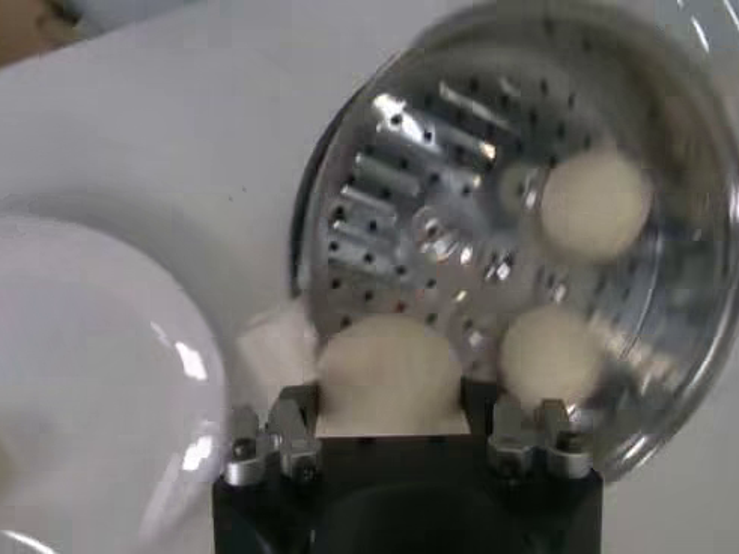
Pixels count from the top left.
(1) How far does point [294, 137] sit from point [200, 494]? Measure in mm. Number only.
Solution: 352
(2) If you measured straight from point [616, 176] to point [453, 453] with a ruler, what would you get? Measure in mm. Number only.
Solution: 246
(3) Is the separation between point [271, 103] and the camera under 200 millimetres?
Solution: no
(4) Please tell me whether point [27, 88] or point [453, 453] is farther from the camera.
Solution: point [27, 88]
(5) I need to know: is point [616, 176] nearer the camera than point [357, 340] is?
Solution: no
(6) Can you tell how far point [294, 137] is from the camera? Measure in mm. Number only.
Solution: 462
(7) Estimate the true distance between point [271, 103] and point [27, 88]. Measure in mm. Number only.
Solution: 196
